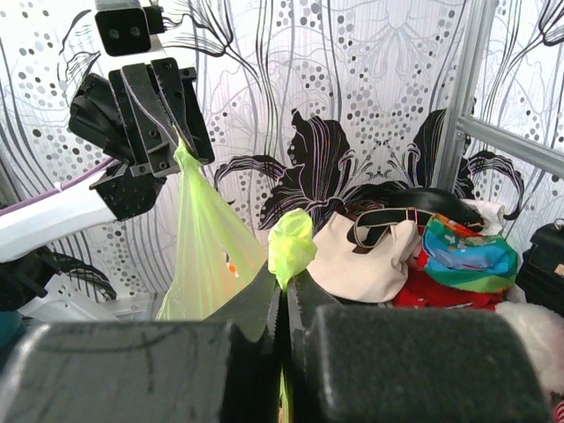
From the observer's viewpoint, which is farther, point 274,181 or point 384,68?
point 274,181

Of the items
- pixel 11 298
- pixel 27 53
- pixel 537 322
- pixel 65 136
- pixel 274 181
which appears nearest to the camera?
pixel 11 298

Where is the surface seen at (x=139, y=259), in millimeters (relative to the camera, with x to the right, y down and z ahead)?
(-381, 114, 906)

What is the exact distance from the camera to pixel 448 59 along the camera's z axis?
77.8 cm

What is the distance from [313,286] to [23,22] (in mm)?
773

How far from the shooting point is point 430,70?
0.78m

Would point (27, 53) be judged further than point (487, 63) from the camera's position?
No

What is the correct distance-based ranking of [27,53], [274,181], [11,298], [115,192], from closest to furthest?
[115,192] < [11,298] < [27,53] < [274,181]

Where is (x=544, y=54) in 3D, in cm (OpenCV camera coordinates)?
(47.0, -29.2, 60.9)

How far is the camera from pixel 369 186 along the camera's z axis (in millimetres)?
925

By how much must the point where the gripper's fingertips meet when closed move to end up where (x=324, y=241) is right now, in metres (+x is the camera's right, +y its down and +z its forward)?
(0.107, 0.048, 0.743)

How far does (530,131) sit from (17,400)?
2.713 feet

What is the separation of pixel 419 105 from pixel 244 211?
50.8cm

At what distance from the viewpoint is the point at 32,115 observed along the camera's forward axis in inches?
26.62

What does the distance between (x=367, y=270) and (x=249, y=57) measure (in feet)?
1.71

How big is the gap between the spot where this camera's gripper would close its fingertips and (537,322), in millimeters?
594

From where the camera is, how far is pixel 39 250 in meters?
0.48

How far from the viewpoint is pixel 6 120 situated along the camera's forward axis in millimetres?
672

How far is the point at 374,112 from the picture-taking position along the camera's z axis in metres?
0.81

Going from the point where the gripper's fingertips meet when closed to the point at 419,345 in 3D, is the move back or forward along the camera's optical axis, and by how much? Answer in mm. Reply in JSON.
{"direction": "back", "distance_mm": 117}

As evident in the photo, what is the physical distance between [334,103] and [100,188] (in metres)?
0.56

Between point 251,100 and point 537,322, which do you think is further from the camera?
point 251,100

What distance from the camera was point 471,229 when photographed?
0.78 metres

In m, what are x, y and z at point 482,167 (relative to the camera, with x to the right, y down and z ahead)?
(0.469, -0.114, 0.800)

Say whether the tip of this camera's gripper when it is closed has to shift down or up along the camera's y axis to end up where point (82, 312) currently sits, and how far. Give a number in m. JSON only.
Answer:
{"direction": "down", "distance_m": 0.126}

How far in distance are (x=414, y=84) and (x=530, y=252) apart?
1.445 ft

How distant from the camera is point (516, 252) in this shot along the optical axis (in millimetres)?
736
